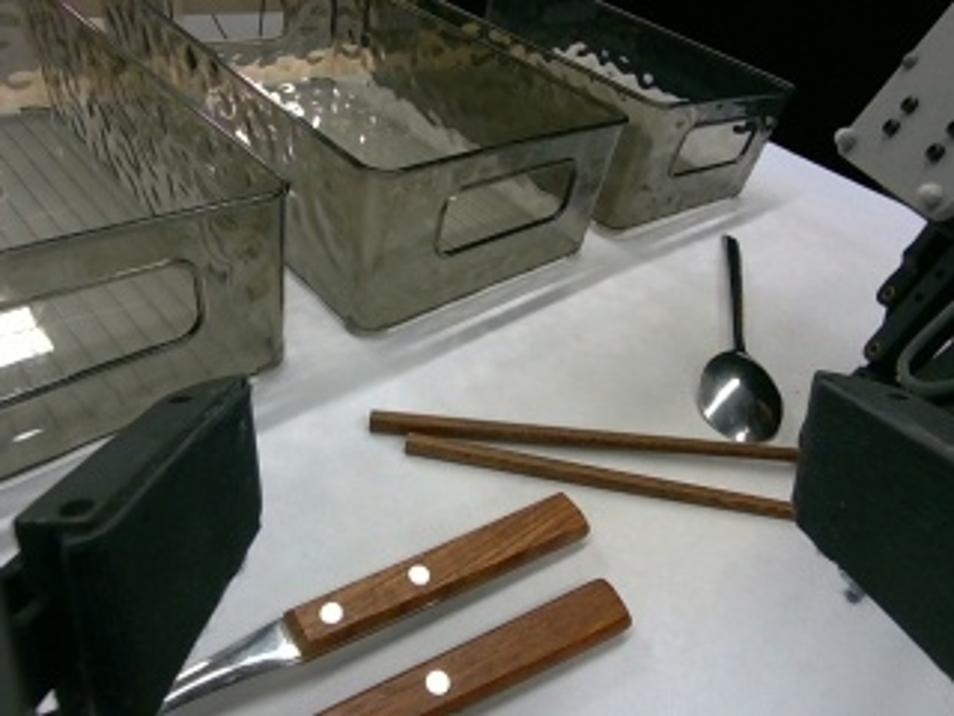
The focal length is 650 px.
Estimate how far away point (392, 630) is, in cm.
18.0
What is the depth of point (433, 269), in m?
0.271
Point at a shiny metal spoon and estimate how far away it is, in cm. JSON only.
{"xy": [737, 395], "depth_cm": 28.4}
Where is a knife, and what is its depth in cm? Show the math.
Pixel: (365, 604)
Edges: (358, 579), (380, 628)
Apparent size = √((380 - 358)² + (628 - 579)²) = 54 px
True size ≈ 1.4 cm
Depth = focal length × true size / apparent size = 650 × 1.4 / 54 = 16.9 cm
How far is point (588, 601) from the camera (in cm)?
18.8
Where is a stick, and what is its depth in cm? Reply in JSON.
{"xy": [427, 446], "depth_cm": 22.8}
